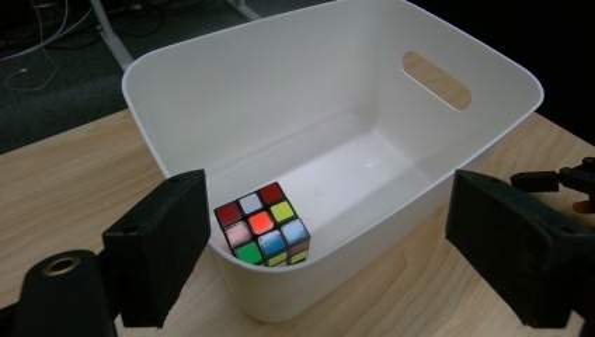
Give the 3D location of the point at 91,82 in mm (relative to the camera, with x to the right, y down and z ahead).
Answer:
(-927, -391, 1361)

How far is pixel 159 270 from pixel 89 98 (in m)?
1.53

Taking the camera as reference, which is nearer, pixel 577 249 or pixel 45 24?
pixel 577 249

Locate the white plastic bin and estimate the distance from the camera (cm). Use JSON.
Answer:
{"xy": [337, 90], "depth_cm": 35.6}

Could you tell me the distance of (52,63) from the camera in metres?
1.42

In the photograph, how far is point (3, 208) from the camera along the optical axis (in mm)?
287

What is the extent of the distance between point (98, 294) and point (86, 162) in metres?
0.34

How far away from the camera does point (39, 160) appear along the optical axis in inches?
12.70

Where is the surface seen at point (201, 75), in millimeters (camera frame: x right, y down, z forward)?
(-75, -73, 238)

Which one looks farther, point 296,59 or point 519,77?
point 296,59

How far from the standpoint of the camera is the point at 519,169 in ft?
1.22

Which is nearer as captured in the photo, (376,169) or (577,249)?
(577,249)

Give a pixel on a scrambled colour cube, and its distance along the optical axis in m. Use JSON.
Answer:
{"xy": [263, 225], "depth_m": 0.229}

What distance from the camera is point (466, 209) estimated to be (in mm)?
84

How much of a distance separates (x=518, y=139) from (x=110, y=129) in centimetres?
51.8

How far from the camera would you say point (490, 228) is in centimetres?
7.6

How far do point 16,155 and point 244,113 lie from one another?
0.26 metres

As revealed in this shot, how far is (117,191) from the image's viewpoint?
0.31 meters

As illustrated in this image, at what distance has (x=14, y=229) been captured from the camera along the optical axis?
0.904 feet
